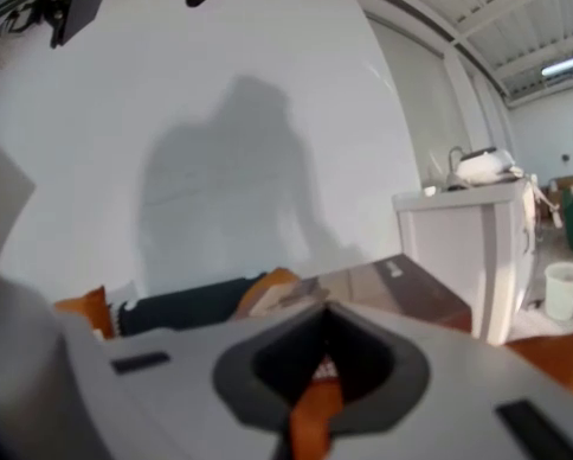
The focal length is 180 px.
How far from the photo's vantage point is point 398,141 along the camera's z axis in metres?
0.73

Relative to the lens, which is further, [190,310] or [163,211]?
[163,211]

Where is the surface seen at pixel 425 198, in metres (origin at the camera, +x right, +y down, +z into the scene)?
(0.541, -0.119, 0.560)

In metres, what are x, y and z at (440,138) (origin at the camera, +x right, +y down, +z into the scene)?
(1.356, -0.824, 1.099)

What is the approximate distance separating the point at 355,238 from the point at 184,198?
643 mm

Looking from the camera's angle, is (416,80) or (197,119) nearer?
(197,119)

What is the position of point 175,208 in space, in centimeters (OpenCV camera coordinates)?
(-36.4, -6.6, 55.7)

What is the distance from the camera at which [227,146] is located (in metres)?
0.58

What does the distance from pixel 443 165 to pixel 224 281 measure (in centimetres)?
175.8

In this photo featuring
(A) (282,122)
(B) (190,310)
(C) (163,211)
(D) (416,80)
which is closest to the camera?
(B) (190,310)

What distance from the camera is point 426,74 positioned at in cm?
108.9

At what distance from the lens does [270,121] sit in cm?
60.6

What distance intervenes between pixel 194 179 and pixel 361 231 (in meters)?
0.65

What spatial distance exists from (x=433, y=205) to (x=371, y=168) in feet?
1.02

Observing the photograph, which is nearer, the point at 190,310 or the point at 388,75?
the point at 190,310

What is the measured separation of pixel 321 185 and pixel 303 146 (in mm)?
166

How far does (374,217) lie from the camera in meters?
0.70

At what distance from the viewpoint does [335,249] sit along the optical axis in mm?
669

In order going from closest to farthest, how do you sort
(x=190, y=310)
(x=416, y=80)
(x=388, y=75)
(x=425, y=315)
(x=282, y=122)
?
(x=425, y=315) < (x=190, y=310) < (x=282, y=122) < (x=388, y=75) < (x=416, y=80)

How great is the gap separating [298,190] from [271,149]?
6.94 inches

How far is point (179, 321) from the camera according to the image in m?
0.46

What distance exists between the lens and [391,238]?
0.73 m

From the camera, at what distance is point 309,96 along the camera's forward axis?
0.63 m
